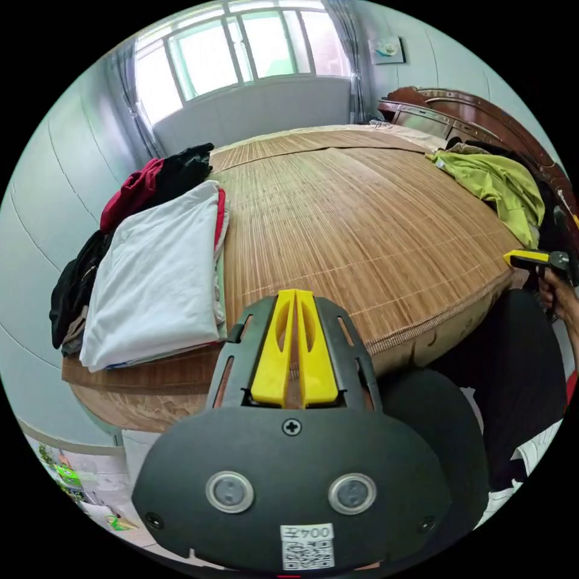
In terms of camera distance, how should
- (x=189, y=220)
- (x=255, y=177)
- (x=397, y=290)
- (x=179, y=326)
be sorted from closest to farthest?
(x=179, y=326)
(x=397, y=290)
(x=189, y=220)
(x=255, y=177)

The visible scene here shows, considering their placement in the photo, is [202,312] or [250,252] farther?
[250,252]

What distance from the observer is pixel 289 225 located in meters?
0.350

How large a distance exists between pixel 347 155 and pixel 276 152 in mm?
390

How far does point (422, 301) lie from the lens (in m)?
0.217

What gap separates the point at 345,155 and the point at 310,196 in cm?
47.6

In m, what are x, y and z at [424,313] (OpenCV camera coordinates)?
(0.196, 0.028, 0.206)

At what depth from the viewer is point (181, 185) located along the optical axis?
0.507 metres

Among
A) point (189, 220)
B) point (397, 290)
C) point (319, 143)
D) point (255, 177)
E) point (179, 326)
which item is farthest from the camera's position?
point (319, 143)

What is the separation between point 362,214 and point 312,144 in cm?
81.0

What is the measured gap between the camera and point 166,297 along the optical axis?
0.208 meters

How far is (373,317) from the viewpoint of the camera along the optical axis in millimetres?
218

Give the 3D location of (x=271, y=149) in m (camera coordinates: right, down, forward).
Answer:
(-0.126, -0.858, 0.789)

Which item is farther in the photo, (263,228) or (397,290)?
(263,228)

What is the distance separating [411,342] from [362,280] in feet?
0.388

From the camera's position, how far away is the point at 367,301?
0.761ft

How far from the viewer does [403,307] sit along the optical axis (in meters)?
0.217

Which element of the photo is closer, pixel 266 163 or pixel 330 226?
pixel 330 226

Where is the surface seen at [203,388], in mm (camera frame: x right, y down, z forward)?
(-125, 131, 197)

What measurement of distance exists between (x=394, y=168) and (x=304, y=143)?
620mm

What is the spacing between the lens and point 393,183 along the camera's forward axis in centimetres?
42.7

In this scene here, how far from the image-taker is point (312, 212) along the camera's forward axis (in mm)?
367

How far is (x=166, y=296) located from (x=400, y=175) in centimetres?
78.0
